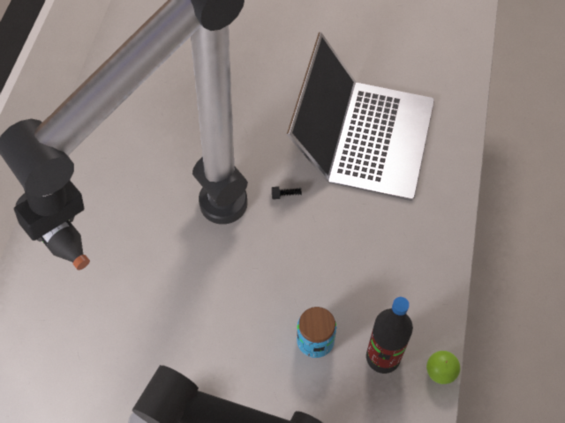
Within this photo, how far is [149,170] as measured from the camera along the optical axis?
6.299 feet

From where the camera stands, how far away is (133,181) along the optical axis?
1904 millimetres

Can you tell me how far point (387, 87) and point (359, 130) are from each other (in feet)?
0.553

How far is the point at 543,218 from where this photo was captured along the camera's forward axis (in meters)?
2.734

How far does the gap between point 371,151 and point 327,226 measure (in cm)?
23.6

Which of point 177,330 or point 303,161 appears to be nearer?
point 177,330

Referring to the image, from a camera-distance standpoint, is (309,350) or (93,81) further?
(309,350)

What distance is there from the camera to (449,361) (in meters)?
1.611

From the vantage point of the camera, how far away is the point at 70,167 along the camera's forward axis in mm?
1280

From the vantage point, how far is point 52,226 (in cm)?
143.1

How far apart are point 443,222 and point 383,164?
0.680 feet

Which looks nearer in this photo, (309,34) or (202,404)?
(202,404)

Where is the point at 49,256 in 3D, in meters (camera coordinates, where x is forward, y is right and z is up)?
(1.806, -0.544, -0.106)

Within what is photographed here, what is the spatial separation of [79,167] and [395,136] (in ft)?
2.604

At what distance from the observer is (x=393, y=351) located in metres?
1.535

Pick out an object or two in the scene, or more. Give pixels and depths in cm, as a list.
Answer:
- bottle (389, 337): 149.3 cm
- laptop (359, 129): 196.1 cm

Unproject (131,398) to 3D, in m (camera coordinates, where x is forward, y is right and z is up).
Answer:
(1.642, -0.320, -0.399)

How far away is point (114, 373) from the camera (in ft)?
5.476
